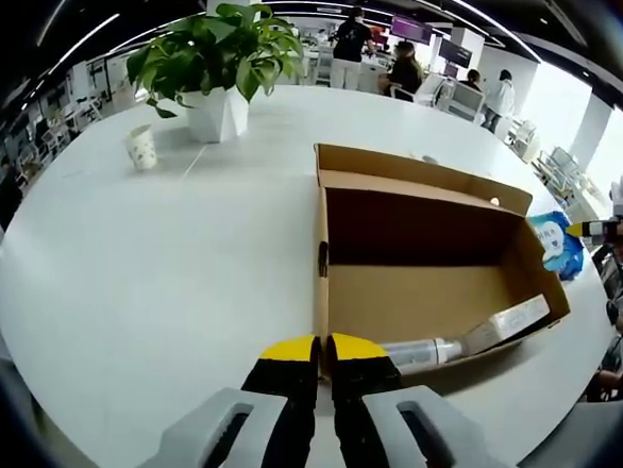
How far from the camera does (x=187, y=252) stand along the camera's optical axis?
0.816 feet

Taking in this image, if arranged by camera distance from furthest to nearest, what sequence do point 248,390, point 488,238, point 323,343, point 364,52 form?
point 364,52 > point 488,238 > point 323,343 > point 248,390

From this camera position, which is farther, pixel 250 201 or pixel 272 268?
pixel 250 201

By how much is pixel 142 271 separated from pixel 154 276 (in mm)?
23

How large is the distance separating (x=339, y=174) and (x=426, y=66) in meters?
4.258

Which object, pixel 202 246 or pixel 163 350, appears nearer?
pixel 163 350

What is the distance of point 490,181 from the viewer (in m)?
0.292

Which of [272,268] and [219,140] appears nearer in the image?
[272,268]

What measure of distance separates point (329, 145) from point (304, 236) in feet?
0.488

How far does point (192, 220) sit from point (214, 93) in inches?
9.65

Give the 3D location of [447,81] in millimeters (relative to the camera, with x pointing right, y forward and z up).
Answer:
(1713, 2006, 1991)

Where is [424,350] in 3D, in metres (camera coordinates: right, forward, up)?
(0.099, 0.161, -0.103)

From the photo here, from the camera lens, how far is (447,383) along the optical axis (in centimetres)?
15.7

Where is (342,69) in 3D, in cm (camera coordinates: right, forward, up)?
(33.6, 210.2, 192.4)

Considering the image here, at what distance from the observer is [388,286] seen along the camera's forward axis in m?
0.233

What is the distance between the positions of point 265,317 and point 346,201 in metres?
0.135

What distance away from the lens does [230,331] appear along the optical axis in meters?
0.193

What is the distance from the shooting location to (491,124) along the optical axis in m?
2.397

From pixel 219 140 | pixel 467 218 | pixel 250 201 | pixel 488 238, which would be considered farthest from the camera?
pixel 219 140

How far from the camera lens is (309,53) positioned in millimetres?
2260

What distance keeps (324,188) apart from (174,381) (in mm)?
233

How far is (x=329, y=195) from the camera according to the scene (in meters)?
0.195

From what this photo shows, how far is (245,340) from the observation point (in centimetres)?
18.9
